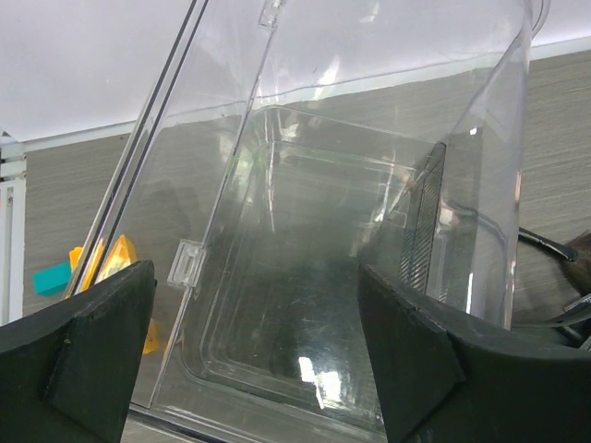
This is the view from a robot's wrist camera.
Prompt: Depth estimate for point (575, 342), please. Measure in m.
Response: 0.37 metres

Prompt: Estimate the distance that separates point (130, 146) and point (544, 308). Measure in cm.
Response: 48 centimetres

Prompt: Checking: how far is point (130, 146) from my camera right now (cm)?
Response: 17 centimetres

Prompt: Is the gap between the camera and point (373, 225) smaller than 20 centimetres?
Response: no

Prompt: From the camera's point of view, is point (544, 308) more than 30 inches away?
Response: no

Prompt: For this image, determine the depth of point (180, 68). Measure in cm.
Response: 18 centimetres

